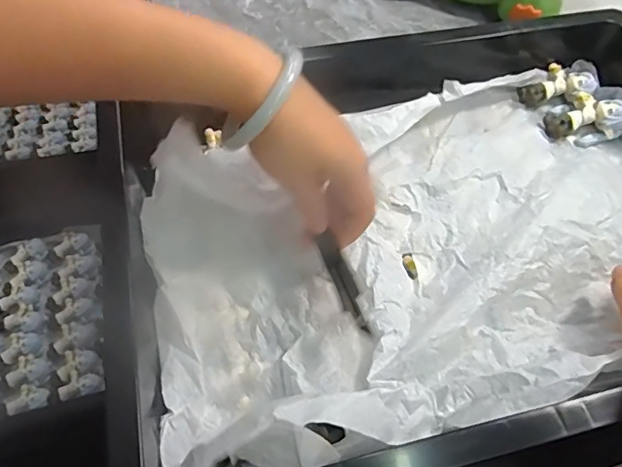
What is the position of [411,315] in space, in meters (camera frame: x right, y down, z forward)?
(0.065, 0.053, 0.322)

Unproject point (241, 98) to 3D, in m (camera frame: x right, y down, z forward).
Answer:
(-0.037, -0.072, 0.263)

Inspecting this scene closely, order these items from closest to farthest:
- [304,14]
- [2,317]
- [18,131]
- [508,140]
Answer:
1. [508,140]
2. [304,14]
3. [2,317]
4. [18,131]

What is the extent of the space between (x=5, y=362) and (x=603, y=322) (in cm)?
67.8

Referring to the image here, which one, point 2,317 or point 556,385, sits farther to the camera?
point 2,317

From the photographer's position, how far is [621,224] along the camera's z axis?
0.363m

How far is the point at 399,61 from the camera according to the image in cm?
42.8

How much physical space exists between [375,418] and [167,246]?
172 mm

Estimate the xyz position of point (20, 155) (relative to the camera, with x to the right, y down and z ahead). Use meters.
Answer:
(-0.613, -0.165, 1.028)

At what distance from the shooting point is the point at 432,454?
0.774ft

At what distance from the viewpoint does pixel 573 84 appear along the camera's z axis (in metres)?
0.436

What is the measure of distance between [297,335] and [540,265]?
16.7 cm

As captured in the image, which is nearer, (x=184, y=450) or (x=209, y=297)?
(x=184, y=450)

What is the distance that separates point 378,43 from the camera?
401mm

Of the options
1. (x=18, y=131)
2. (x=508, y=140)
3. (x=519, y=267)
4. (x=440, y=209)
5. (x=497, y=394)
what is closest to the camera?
(x=497, y=394)

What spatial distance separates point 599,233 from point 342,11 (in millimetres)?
370

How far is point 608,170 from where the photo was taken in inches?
16.05

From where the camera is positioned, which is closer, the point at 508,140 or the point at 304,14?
the point at 508,140

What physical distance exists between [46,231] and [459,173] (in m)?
0.622

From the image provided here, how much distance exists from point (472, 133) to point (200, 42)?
0.861 ft

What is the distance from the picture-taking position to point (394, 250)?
1.173 ft

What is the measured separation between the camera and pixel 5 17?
0.752ft

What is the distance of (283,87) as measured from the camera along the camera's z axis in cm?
25.4
